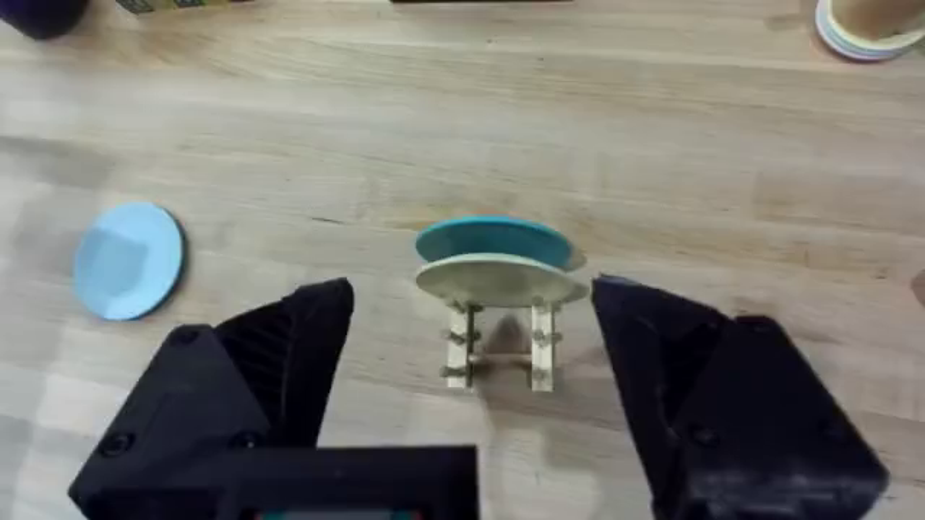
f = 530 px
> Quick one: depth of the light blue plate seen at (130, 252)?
510 millimetres
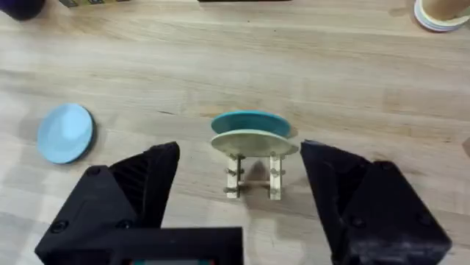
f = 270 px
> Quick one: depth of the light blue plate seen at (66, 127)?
511 millimetres
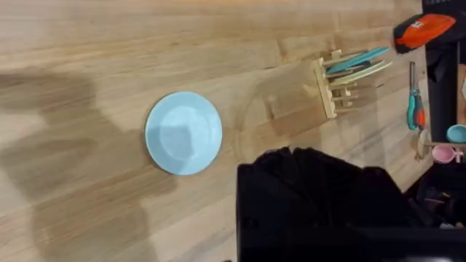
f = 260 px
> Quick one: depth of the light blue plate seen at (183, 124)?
365 millimetres
